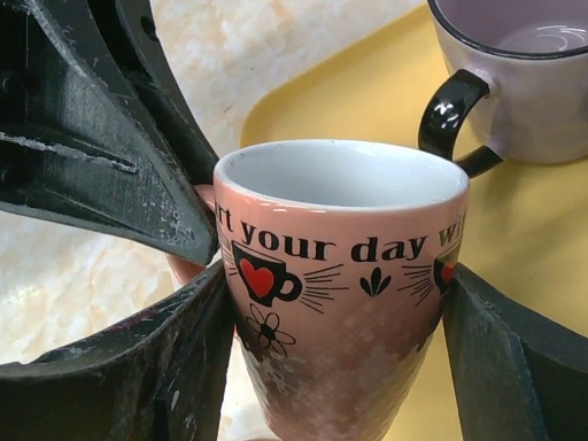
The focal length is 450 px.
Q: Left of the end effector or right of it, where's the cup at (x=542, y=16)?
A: Right.
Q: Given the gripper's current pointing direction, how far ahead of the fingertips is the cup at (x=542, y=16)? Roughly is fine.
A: About 13 centimetres.
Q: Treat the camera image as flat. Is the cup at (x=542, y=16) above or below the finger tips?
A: Above.
